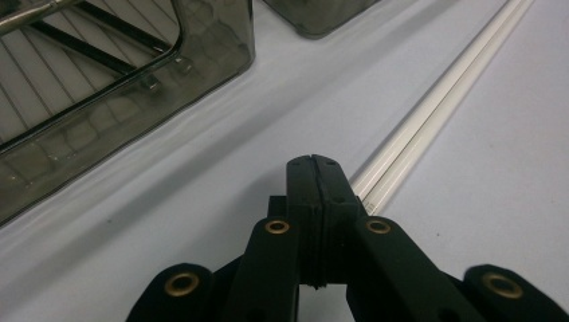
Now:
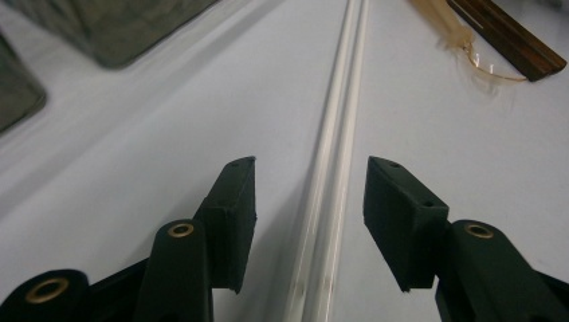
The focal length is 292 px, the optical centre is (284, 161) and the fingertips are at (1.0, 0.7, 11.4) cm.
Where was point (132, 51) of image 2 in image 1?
[330, 23]
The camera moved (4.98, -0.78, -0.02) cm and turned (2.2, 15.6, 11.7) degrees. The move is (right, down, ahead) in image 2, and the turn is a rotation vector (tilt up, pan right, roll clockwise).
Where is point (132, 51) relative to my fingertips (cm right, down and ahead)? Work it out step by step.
In image 1: (330, 23)
Lens distortion: small
Without the rotation = (330, 23) rotated by (-2.2, -15.6, -11.7) degrees = (223, 37)
Shift in x = 223 - 132 = 91 px
Pixels from centre = 223 - 284 = -61 px
Depth = (focal length * move right - pixels from centre * move ahead) / shift = (292 * 4.98 - (-61) * (-0.02)) / 91 = (1454.16 - 1.22) / 91 = 1452.94 / 91 = 16.0 cm
Right of the camera = (x - centre x) * depth / focal length = (132 - 284) * 16.0 / 292 = -8.3 cm
Down from the camera = (y - centre y) * depth / focal length = (51 - 161) * 16.0 / 292 = -6.0 cm
From the fingertips = (right, down, depth) - fingertips = (-8.3, -6.0, 16.0) - (1.0, 0.7, 11.4) = (-9.3, -6.7, 4.6) cm
Between the fingers? no
